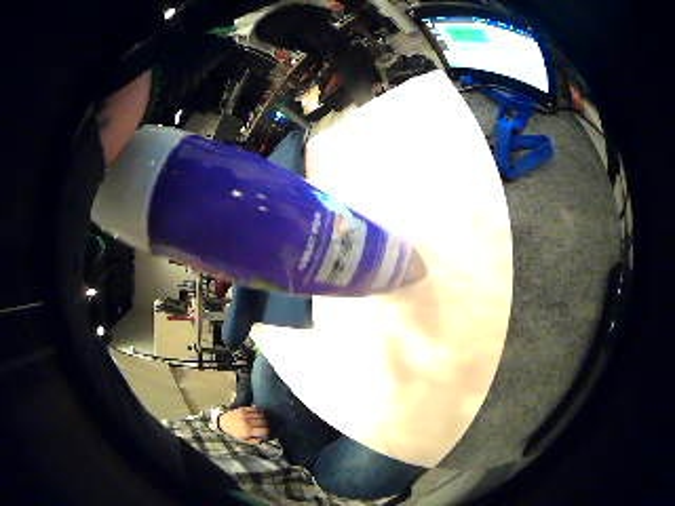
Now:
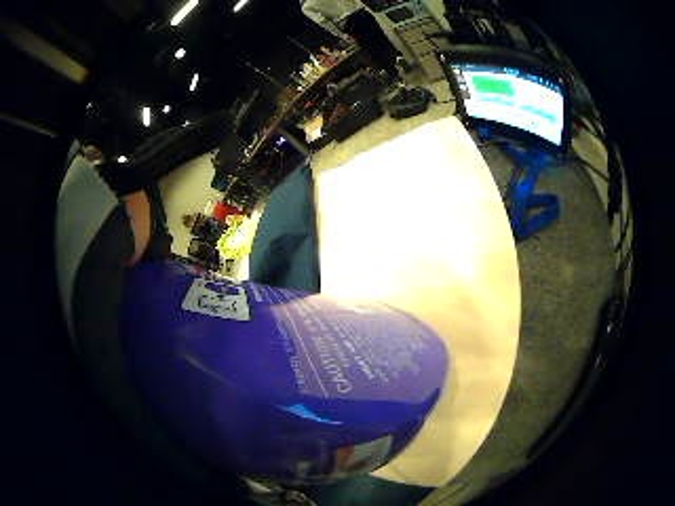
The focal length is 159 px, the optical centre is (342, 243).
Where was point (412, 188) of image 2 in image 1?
[396, 138]
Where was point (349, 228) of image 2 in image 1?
[337, 185]
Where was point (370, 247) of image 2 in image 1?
[356, 200]
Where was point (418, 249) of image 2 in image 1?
[401, 196]
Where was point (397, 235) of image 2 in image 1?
[381, 184]
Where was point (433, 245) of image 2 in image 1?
[416, 190]
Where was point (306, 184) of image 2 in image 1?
[297, 148]
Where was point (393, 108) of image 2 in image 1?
[392, 75]
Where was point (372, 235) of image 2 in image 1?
[358, 187]
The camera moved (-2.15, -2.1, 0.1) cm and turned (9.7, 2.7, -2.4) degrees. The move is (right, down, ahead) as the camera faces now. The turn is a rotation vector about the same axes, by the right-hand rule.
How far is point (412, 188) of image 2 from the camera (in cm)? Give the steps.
Match in image 1: (396, 138)
Lens distortion: too large to triangulate
Depth ~ 15.0 cm
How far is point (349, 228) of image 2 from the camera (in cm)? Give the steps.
Match in image 1: (337, 185)
Lens distortion: small
Without the rotation = (337, 185) rotated by (-9.7, -2.7, 2.4) degrees = (332, 214)
Parallax in x = 332 - 349 = -17 px
Pixels from centre = 332 - 342 = -10 px
Depth = (focal length * move right - pixels from centre * move ahead) / parallax = (159 * (-2.15) - (-10) * 0.1) / (-17) = (-341.85 - (-1)) / (-17) = -340.85 / (-17) = 20.1 cm
